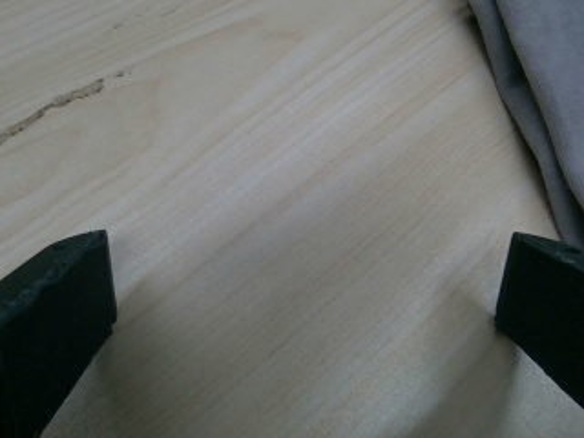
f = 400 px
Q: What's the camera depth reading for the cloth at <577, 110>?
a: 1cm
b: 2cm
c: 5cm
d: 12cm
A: d
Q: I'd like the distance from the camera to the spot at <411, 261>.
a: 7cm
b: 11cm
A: b
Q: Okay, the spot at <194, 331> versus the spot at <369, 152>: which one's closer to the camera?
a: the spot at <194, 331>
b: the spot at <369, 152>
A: a
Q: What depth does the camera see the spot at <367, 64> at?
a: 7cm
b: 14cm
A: b
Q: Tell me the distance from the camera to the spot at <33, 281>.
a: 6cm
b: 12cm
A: a
